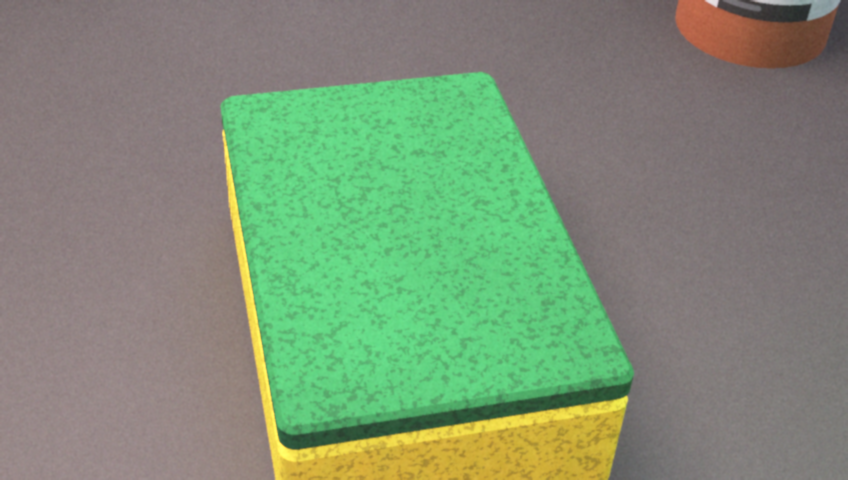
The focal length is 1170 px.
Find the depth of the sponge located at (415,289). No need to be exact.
The camera is 21 cm from the sponge located at (415,289).

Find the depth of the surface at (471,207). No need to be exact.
The camera is 23 cm from the surface at (471,207).

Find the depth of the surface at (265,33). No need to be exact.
The camera is 33 cm from the surface at (265,33).

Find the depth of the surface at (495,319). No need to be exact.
The camera is 21 cm from the surface at (495,319).

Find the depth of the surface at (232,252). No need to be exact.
The camera is 26 cm from the surface at (232,252).

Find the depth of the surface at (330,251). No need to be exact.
The camera is 22 cm from the surface at (330,251).

